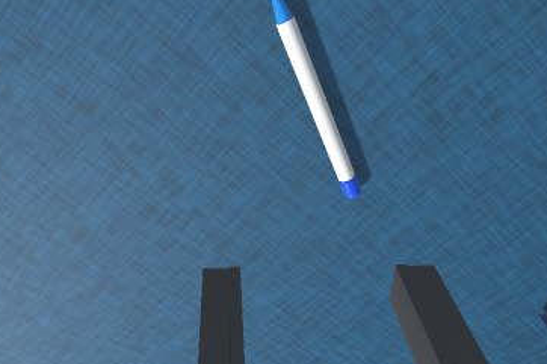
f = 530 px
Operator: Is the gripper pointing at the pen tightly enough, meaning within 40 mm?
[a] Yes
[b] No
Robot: [a]
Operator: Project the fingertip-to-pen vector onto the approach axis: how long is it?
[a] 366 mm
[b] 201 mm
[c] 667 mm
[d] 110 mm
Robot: [d]
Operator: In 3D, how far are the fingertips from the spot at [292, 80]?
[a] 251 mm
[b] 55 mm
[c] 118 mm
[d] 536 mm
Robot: [c]
